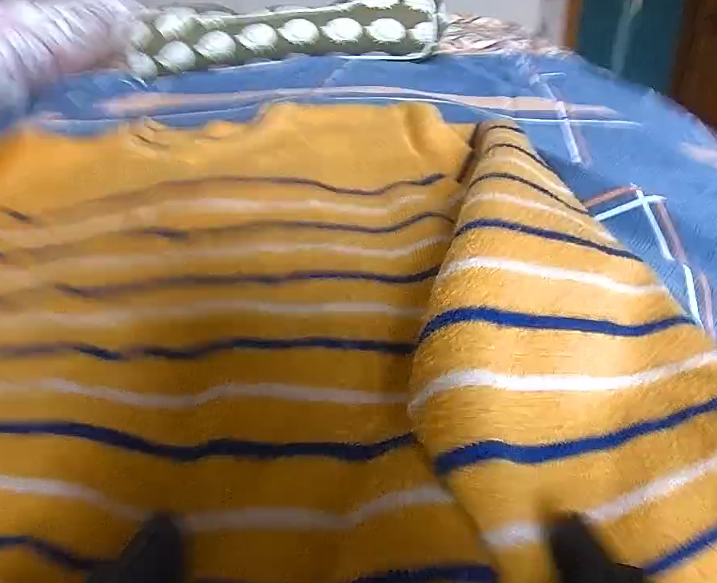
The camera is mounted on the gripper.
Q1. Check whether the distance from the camera to the point at (591,162) exceeds 20 inches.
a: No
b: Yes
A1. a: No

Q2. How far does the camera sit from the point at (258,69)?
a: 71.1 inches
b: 132.2 inches
c: 20.6 inches
d: 38.2 inches
A2. c: 20.6 inches

Q3. By how much does the camera's distance to the point at (550,138) exceed its distance to the point at (583,542)?
a: 14.4 inches
b: 6.6 inches
c: 9.8 inches
A3. c: 9.8 inches

Q4. How much distance lies between the point at (550,138) and the point at (583,542), point to point?
a: 12.2 inches
b: 4.6 inches
c: 19.9 inches
d: 7.5 inches
A4. a: 12.2 inches

Q5. Say the depth of the point at (228,566).
a: 3.7 inches
b: 16.3 inches
c: 7.7 inches
d: 34.1 inches
A5. a: 3.7 inches

Q6. What distance is the point at (519,15) from the camera at?
a: 71.1 inches
b: 37.3 inches
A6. a: 71.1 inches

Q7. In this picture, how far from the camera is the point at (286,224)?
a: 8.4 inches
b: 3.8 inches
c: 18.4 inches
A7. a: 8.4 inches

Q8. What's the straight distance from the point at (286,224) over to the point at (591,162)?
a: 4.5 inches
b: 8.2 inches
A8. b: 8.2 inches

